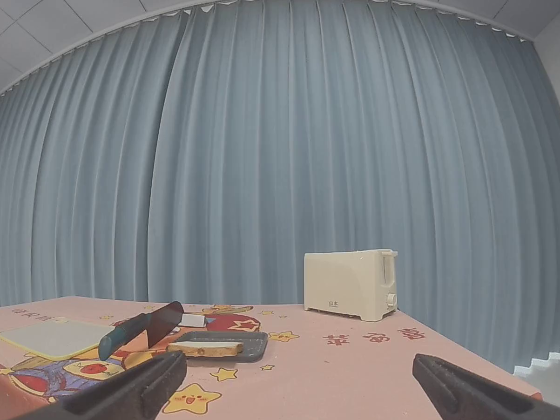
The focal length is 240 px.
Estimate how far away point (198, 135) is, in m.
1.266
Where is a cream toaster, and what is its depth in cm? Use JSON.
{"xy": [346, 283], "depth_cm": 55.3}
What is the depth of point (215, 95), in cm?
129.7
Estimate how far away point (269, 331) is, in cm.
47.5
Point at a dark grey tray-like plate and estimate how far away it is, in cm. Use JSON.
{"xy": [253, 341], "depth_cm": 38.6}
